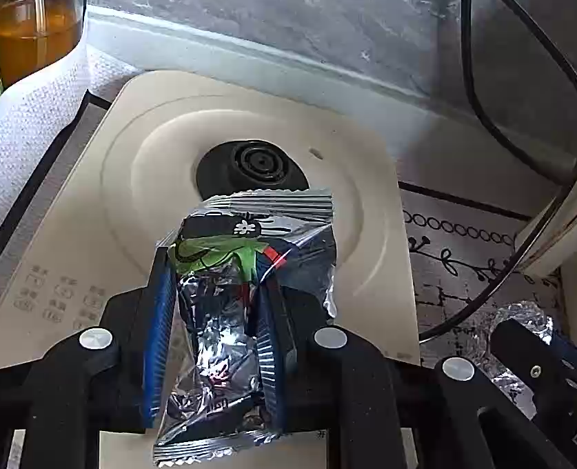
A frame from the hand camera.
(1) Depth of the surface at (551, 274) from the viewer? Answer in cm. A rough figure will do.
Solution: 28 centimetres
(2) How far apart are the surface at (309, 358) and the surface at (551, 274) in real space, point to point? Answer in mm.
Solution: 282 millimetres
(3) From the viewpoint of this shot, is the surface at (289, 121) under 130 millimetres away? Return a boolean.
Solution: false
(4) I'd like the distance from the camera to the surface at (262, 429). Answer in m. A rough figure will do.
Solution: 0.10 metres
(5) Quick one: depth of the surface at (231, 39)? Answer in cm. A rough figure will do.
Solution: 24 centimetres
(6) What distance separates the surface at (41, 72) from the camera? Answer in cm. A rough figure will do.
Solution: 18 centimetres
